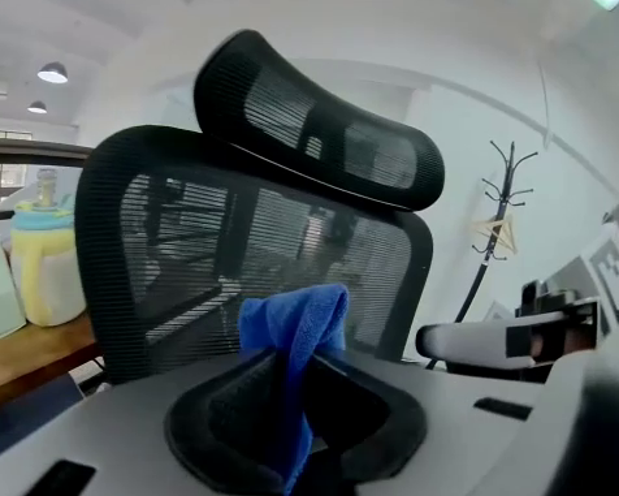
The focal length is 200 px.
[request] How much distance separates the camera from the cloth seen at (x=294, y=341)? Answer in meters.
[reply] 0.091 meters
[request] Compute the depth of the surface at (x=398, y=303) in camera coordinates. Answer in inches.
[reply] 14.1 inches
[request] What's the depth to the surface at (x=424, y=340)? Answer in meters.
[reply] 0.126 meters
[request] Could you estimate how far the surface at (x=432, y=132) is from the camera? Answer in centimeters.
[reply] 117.2 centimeters
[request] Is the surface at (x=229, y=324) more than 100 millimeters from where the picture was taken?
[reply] yep
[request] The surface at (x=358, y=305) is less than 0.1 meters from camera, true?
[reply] nope
